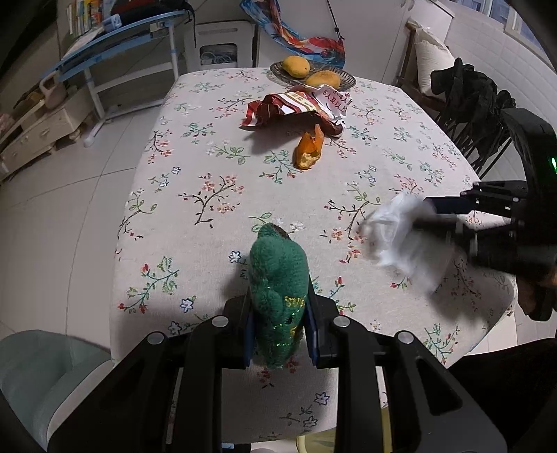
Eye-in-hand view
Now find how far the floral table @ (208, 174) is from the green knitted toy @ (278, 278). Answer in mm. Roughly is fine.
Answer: ~134 mm
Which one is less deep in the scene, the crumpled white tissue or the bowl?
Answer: the crumpled white tissue
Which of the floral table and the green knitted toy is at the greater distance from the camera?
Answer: the floral table
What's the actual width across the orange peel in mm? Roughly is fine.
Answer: ~23 mm
